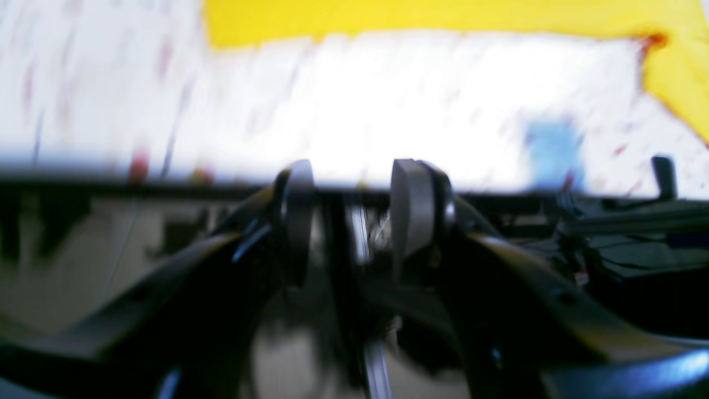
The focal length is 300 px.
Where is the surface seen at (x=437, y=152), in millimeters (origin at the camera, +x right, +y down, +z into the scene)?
(59, -38, 233)

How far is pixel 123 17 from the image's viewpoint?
0.627 feet

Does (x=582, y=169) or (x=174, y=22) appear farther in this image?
(x=582, y=169)

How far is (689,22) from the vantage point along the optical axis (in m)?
0.35

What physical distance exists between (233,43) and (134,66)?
6.2 centimetres

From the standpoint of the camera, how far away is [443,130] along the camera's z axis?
23.8 cm

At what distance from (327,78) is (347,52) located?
0.03 m

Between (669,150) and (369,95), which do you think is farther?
(669,150)

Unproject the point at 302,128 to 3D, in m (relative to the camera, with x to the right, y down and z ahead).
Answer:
(-0.040, -0.051, 0.208)

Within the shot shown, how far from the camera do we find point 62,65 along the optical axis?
6.95 inches

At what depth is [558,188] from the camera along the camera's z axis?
0.26m

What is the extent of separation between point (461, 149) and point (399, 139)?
52 millimetres

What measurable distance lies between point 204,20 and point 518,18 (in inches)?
10.66

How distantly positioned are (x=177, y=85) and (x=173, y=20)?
48mm

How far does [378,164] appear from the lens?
21.8 centimetres

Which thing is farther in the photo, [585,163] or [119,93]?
[585,163]

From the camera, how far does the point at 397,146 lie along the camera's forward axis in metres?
0.23

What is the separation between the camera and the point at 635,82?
0.31m

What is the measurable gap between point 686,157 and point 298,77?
1.286 ft

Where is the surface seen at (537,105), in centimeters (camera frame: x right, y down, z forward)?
(15.8, -8.7, 26.8)

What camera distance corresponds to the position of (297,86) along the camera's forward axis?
0.699 ft
